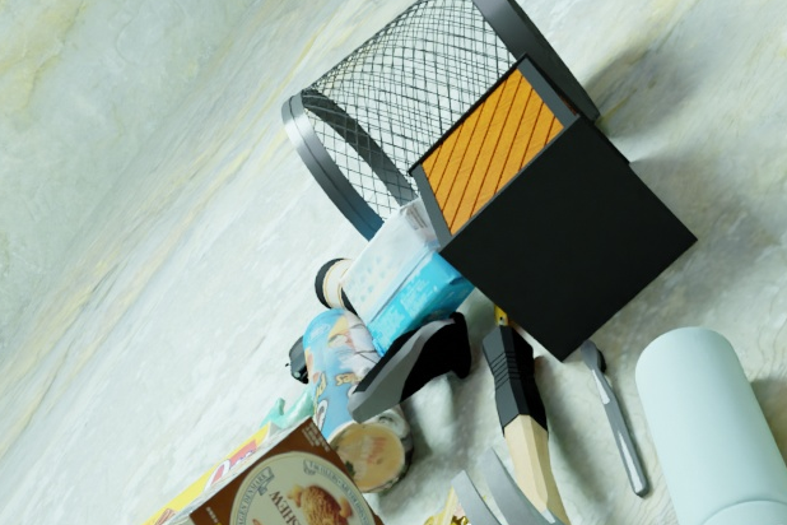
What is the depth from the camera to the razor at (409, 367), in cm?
97.6
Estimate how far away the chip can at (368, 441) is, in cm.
106.4
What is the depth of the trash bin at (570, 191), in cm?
93.6
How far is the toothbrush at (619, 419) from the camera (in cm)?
81.4
